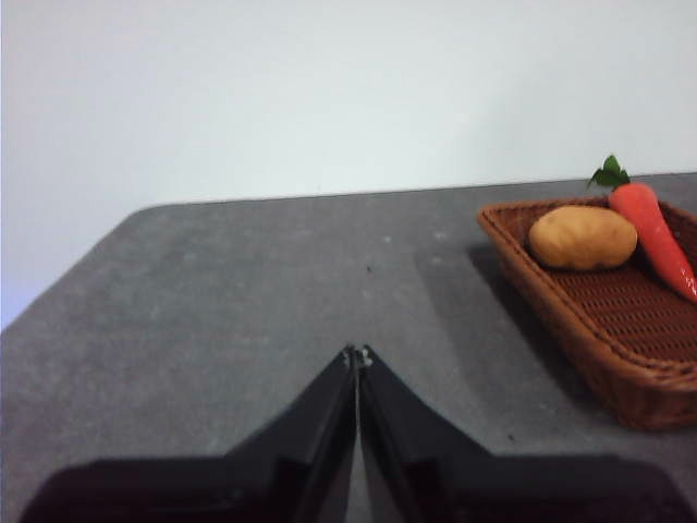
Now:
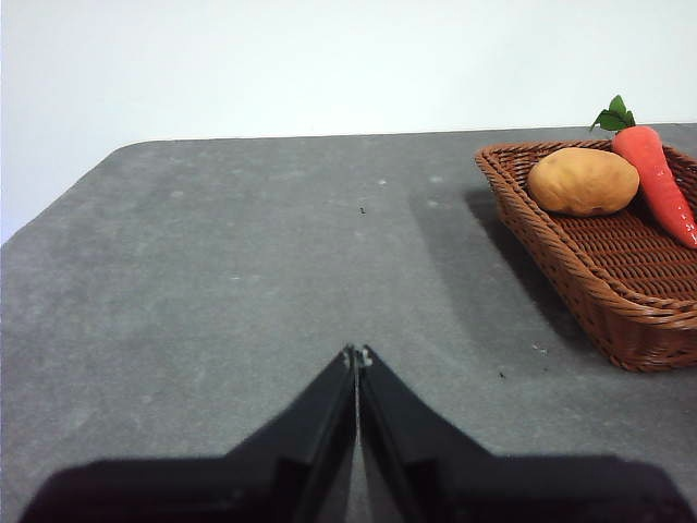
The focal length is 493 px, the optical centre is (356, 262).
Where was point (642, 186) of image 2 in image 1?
[640, 242]
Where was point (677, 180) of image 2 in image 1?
[675, 235]
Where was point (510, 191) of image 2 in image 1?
[511, 250]
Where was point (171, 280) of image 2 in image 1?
[184, 344]
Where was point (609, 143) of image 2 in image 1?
[606, 200]
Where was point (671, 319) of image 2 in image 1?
[673, 382]
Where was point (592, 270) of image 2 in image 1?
[594, 332]
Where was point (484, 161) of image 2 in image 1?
[485, 221]
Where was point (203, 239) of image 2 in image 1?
[215, 301]
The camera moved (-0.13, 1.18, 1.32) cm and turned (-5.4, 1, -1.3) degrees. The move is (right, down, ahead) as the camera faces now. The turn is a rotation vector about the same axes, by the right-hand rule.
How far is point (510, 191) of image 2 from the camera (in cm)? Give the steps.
Match in image 1: (511, 250)
Lens distortion: small
Corrected for the turn = (511, 250) rotated by (5.4, -1, 1.3) degrees = (503, 207)
Parallax in y = 207 - 191 = 16 px
Pixels from centre = 207 - 262 = -55 px
Depth = (focal length * move down - pixels from centre * move ahead) / parallax = (493 * 1.18 - (-55) * 1.32) / 16 = (581.74 - (-72.6)) / 16 = 654.34 / 16 = 40.9 cm
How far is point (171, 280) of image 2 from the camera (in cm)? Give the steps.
Match in image 1: (184, 344)
Lens distortion: small
Corrected for the turn = (184, 344) rotated by (5.4, -1, 1.3) degrees = (175, 293)
Parallax in y = 293 - 280 = 13 px
Pixels from centre = 293 - 262 = 31 px
Depth = (focal length * move down - pixels from centre * move ahead) / parallax = (493 * 1.18 - 31 * 1.32) / 13 = (581.74 - 40.92) / 13 = 540.82 / 13 = 41.6 cm
